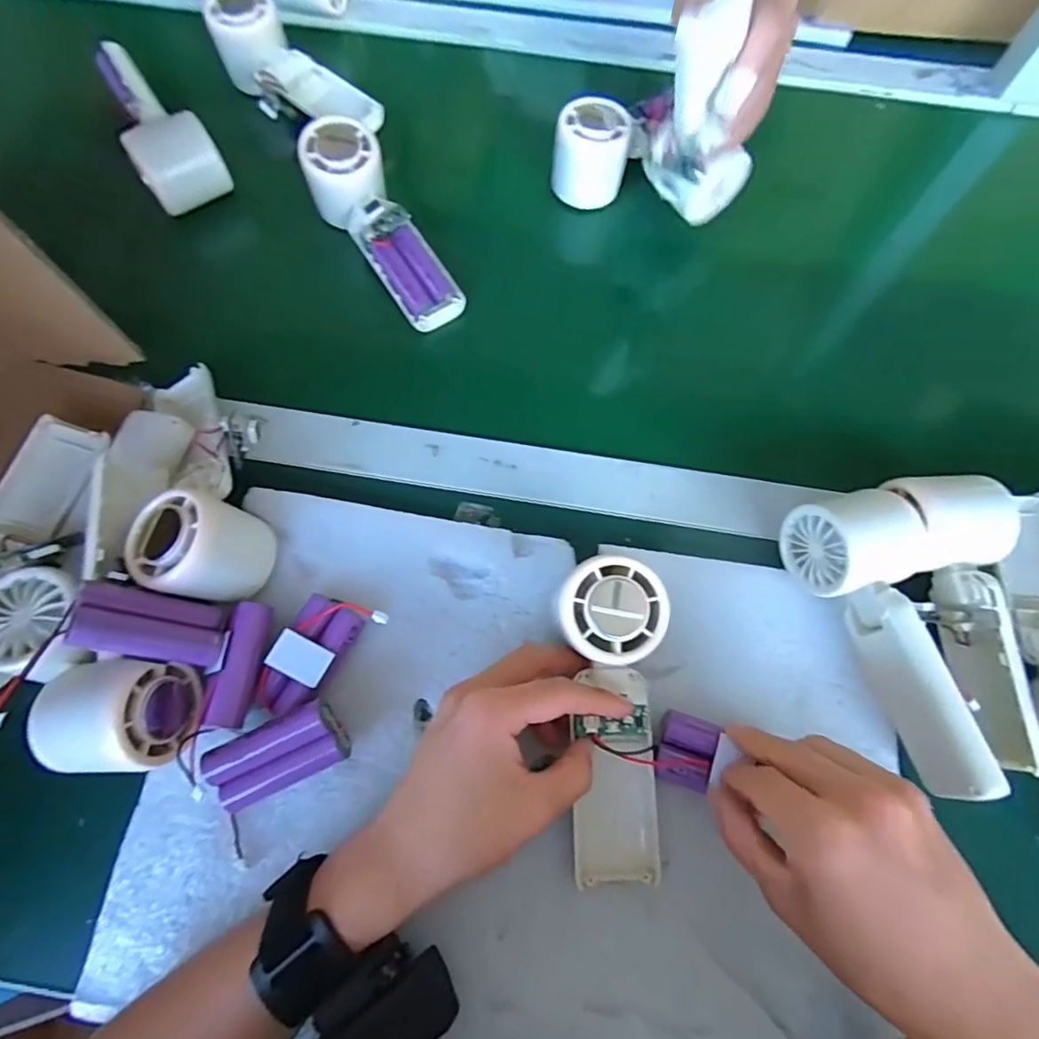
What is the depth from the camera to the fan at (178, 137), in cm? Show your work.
Opposite edges: (105, 40), (201, 207)
True span across the line of sight ≈ 15.3 cm
Span in the image = √((201 − 105)² + (207 − 40)²) = 193 px
Focal length ≈ 560 px
Depth = focal length × true span ÷ span in the image = 560 × 15.3 ÷ 193 = 44.4 cm
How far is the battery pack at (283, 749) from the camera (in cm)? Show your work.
Opposite edges: (206, 784), (338, 720)
True span across the line of sight ≈ 7.7 cm
Span in the image = √((338 − 206)² + (784 − 720)²) = 147 px
Depth = focal length × true span ÷ span in the image = 560 × 7.7 ÷ 147 = 29.3 cm
